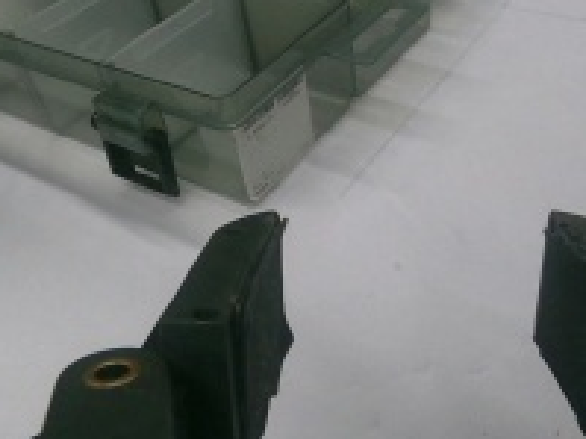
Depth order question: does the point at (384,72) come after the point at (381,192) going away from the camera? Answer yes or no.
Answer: yes
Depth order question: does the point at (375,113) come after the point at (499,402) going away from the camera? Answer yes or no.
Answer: yes
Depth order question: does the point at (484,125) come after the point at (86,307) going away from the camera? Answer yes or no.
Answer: yes
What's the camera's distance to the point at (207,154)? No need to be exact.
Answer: 8 inches
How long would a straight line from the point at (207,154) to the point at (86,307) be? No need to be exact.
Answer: 2 inches
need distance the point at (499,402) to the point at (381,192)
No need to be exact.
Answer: 3 inches
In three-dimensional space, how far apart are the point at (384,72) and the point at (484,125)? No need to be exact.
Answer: 2 inches
